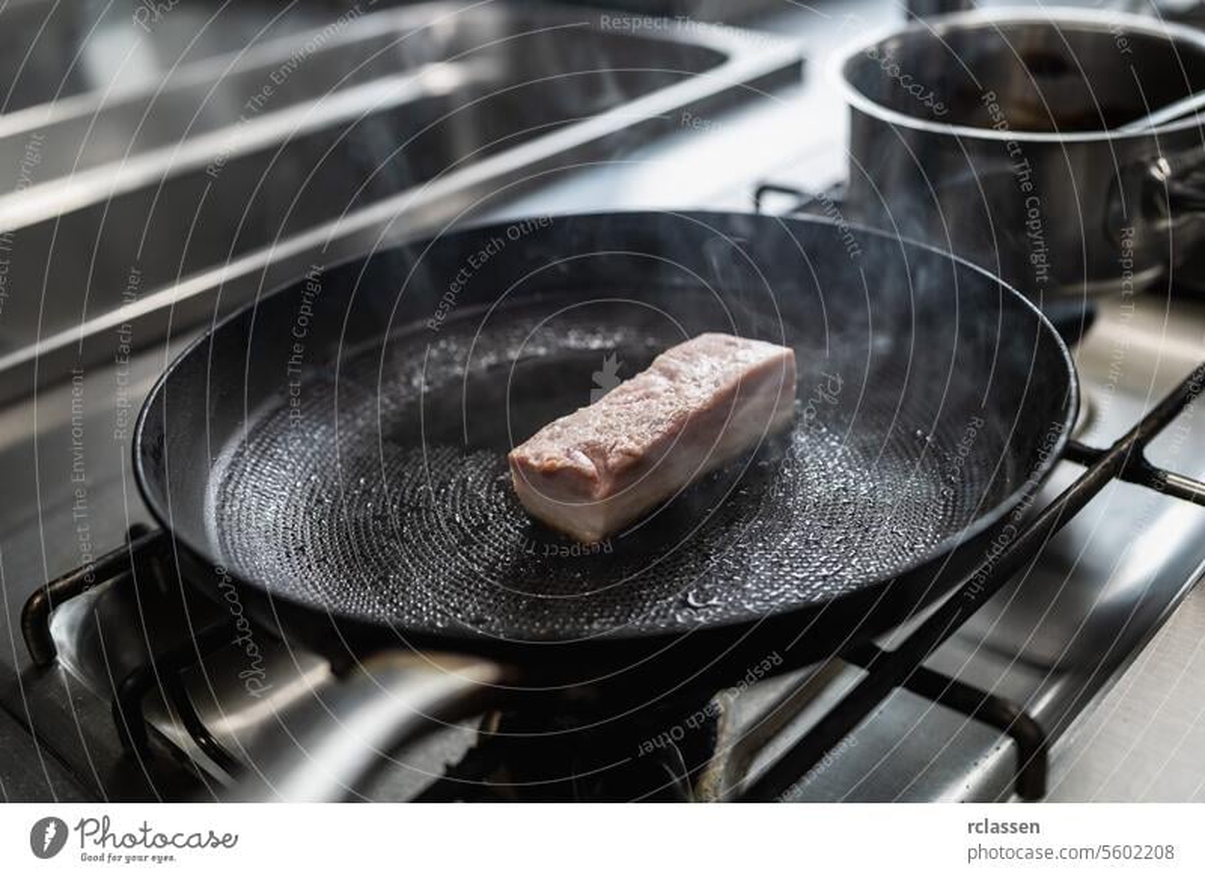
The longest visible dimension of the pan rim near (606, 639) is twenty-five centimetres.
